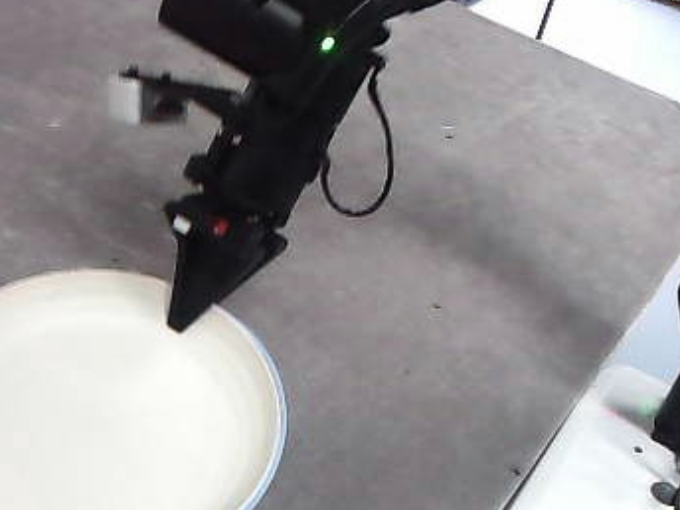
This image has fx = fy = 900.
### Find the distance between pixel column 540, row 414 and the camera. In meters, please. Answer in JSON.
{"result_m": 0.631}

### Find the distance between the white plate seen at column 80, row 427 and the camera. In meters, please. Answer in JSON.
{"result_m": 0.544}

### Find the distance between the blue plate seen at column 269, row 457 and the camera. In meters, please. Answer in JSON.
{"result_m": 0.536}

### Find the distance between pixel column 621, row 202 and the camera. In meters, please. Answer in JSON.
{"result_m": 0.871}

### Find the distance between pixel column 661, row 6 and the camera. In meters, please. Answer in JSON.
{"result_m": 3.461}

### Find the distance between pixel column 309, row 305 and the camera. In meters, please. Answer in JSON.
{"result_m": 0.678}

